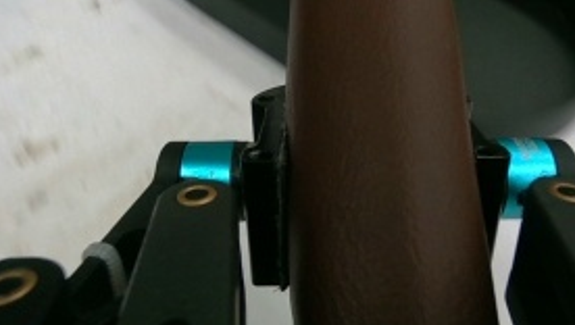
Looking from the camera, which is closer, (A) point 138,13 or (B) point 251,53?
(B) point 251,53

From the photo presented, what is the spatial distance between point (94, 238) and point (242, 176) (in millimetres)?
146

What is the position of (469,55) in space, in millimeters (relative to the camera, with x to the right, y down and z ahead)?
(104, -61, 250)

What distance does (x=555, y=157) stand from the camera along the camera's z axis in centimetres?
8.6

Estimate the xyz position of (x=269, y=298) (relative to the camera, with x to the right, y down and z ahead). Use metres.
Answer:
(-0.007, 0.055, 0.185)

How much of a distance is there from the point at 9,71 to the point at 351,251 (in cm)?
26.9

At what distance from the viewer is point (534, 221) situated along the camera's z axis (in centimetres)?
7.3

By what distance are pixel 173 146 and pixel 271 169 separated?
0.95 inches

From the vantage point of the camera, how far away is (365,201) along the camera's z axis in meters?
0.072

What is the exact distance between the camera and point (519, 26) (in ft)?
0.851

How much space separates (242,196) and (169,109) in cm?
16.9

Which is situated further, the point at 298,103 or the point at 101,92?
the point at 101,92

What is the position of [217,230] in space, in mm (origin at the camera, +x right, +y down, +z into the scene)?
(-10, 10, 69)

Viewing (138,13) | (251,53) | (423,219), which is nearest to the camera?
(423,219)

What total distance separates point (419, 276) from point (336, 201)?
1.7cm

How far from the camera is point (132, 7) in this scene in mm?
293

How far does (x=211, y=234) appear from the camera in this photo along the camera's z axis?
6.8cm

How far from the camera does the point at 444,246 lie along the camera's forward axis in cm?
6.9

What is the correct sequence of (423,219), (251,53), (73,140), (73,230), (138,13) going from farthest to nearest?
(138,13) → (251,53) → (73,140) → (73,230) → (423,219)

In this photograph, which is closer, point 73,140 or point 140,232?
point 140,232

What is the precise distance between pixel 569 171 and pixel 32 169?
0.229 meters

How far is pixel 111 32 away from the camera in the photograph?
0.281 m

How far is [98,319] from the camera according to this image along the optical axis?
6.4 centimetres
